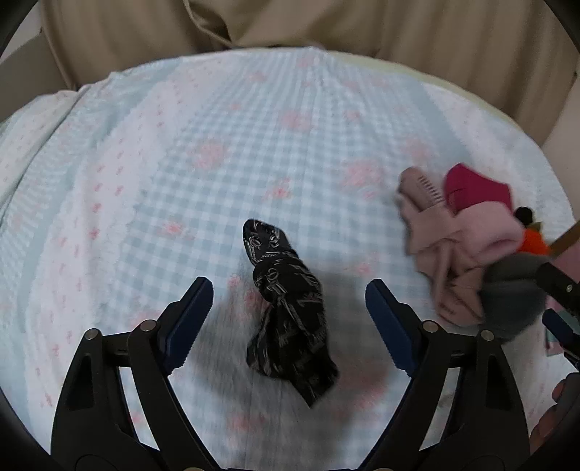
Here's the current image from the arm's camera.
Estimate the real-world distance between the black patterned cloth at x=288, y=308 and point x=417, y=273. Report lengths in millimetres. Leave out the unit. Answer: 120
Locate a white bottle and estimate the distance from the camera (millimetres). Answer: Not in view.
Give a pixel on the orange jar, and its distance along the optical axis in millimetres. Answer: Not in view.
Locate the bedspread with one point. Answer: x=152, y=152
